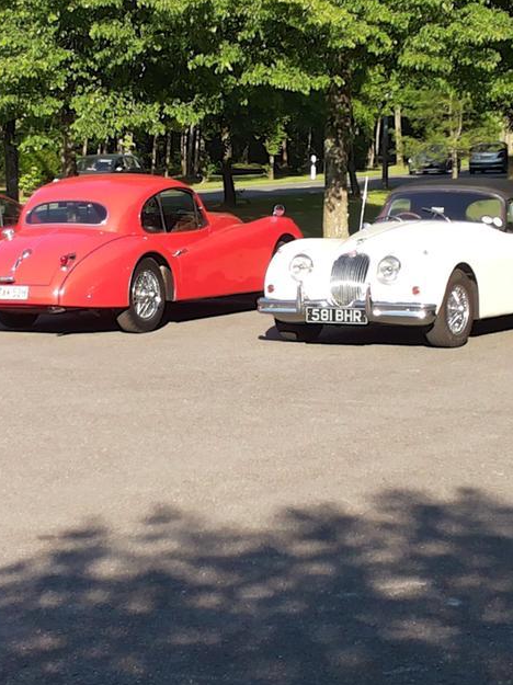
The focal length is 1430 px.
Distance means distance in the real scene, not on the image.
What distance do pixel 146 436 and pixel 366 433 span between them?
53.8 inches

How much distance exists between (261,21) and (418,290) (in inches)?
391

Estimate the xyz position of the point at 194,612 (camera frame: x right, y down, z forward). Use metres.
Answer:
(-0.23, 1.00, 5.32)

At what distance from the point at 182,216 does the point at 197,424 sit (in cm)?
745

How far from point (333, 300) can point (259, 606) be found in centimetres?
822

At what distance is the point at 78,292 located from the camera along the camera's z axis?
1464cm

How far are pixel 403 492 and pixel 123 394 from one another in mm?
3833

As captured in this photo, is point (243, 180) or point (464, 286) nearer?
point (464, 286)

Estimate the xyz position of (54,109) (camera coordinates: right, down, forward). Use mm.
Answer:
(-3708, -4281, 26195)

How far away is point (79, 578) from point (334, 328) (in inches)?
386

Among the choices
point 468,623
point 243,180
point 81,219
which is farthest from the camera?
point 243,180

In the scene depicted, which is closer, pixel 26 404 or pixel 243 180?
pixel 26 404

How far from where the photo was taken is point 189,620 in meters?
5.22

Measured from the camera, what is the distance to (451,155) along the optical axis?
47733mm

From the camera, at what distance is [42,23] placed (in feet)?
85.1

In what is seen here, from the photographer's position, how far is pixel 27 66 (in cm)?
2522

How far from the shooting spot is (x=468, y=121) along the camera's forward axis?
4675cm

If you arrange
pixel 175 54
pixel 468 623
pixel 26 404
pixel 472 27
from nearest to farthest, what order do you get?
pixel 468 623, pixel 26 404, pixel 472 27, pixel 175 54

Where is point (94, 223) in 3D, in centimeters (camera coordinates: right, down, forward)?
(-178, -131, 1572)

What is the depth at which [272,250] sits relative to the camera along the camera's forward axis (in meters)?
17.5

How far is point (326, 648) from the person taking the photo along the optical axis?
489 cm

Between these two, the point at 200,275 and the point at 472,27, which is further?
the point at 472,27

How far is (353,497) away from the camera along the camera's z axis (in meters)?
7.14
